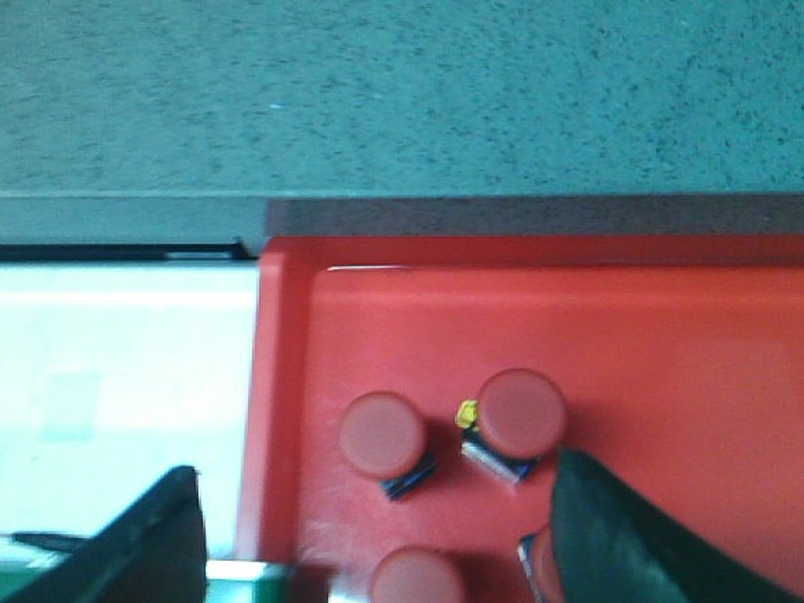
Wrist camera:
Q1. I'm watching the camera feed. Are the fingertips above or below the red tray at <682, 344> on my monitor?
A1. Below.

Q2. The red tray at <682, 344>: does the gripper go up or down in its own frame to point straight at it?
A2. Down.

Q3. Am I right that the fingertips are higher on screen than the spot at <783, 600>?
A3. Yes.

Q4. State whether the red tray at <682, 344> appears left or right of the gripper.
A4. Right.

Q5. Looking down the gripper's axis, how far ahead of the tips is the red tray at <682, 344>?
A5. 0.230 meters.

